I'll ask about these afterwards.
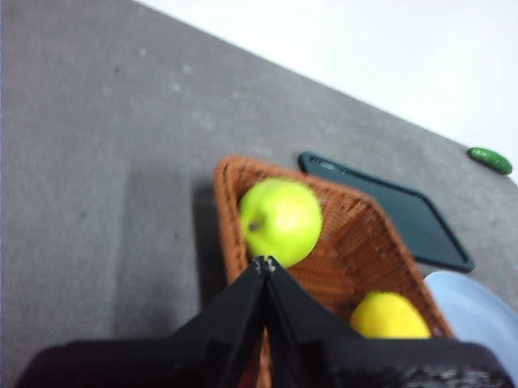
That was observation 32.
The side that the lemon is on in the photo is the right.
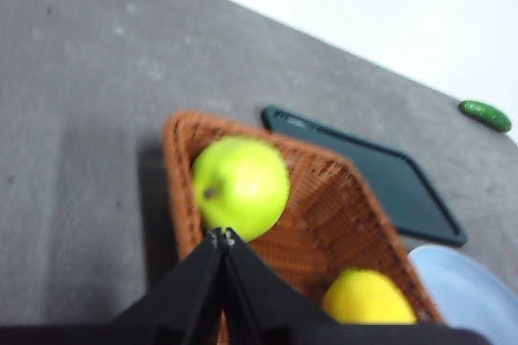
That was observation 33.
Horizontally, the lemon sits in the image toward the right.
